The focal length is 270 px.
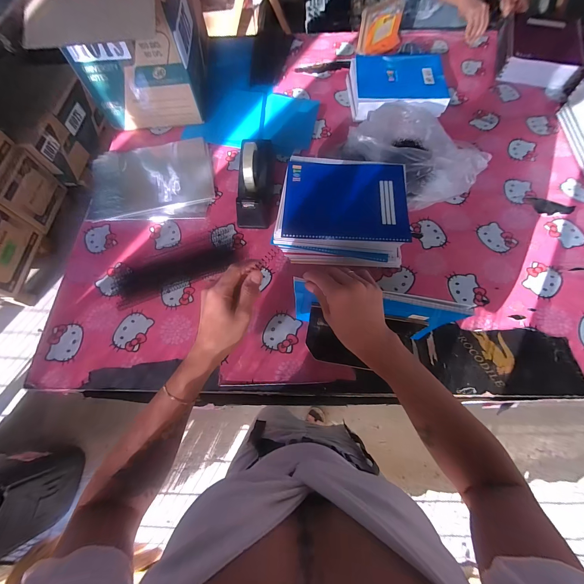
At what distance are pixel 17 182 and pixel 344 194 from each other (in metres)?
1.964

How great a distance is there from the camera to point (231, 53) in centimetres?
101.9

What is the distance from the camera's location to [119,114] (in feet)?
2.646

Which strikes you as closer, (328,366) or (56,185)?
(328,366)

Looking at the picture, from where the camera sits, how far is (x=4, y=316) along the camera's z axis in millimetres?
1652

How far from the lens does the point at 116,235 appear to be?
0.706m

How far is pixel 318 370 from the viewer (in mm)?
555

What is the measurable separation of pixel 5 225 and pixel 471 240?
7.073 feet

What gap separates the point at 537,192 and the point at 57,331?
47.85 inches

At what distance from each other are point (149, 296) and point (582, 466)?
198.1cm

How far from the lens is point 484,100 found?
0.861m

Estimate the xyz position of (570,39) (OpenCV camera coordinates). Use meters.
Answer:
(0.910, -0.826, 0.899)

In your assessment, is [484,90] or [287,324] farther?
[484,90]

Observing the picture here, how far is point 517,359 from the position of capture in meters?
0.549

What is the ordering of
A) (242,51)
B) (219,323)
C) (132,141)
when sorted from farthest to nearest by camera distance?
(242,51)
(132,141)
(219,323)

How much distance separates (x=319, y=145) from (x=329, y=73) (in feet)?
1.109

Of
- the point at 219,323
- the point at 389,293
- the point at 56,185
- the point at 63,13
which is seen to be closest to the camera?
the point at 219,323

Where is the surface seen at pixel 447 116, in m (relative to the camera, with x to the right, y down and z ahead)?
(0.478, -0.540, 0.843)

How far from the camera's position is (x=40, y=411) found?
4.604 ft

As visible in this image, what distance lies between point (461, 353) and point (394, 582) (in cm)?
47.0

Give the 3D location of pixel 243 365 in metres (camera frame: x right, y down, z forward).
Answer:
(-0.099, 0.150, 0.559)

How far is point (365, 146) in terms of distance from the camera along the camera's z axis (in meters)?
0.675
